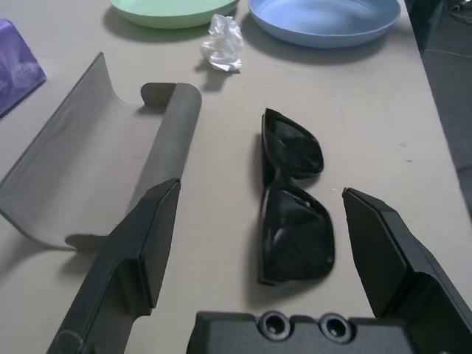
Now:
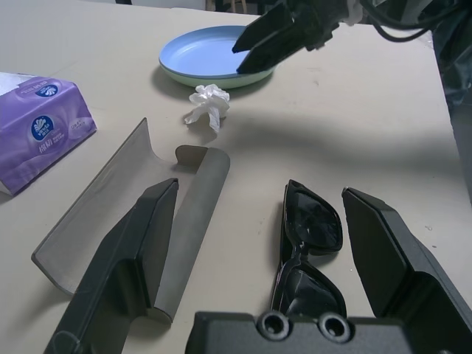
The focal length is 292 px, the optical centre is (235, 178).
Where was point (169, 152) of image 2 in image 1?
[133, 94]
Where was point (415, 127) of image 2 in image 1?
[385, 53]
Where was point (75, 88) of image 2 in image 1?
[11, 27]
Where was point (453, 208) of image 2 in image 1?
[426, 124]
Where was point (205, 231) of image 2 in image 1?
[183, 167]
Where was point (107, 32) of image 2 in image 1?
out of view
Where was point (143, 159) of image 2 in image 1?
[105, 101]
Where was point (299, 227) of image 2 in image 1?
[280, 152]
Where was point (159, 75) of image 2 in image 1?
[111, 16]
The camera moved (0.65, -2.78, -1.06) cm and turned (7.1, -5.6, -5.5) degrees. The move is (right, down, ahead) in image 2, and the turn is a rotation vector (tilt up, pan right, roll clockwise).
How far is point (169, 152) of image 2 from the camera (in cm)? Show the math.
Match in image 1: (133, 94)
Lens distortion: small
With the camera's turn undone = (133, 94) rotated by (-7.1, 5.6, 5.5) degrees = (173, 126)
Disparity in y = 126 − 152 = -26 px
Pixels from centre = 126 − 178 = -52 px
Depth = (focal length × move down − pixels from centre × move ahead) ÷ disparity = (292 × (-2.78) − (-52) × (-1.06)) ÷ (-26) = (-811.76 − 55.12) ÷ (-26) = -866.88 ÷ (-26) = 33.3 cm
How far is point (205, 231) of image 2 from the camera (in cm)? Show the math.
Match in image 1: (183, 167)
Lens distortion: small
With the camera's turn undone = (183, 167) rotated by (-7.1, 5.6, 5.5) degrees = (211, 200)
Disparity in y = 200 − 231 = -31 px
Pixels from centre = 200 − 178 = 22 px
Depth = (focal length × move down − pixels from centre × move ahead) ÷ disparity = (292 × (-2.78) − 22 × (-1.06)) ÷ (-31) = (-811.76 − (-23.32)) ÷ (-31) = -788.44 ÷ (-31) = 25.4 cm
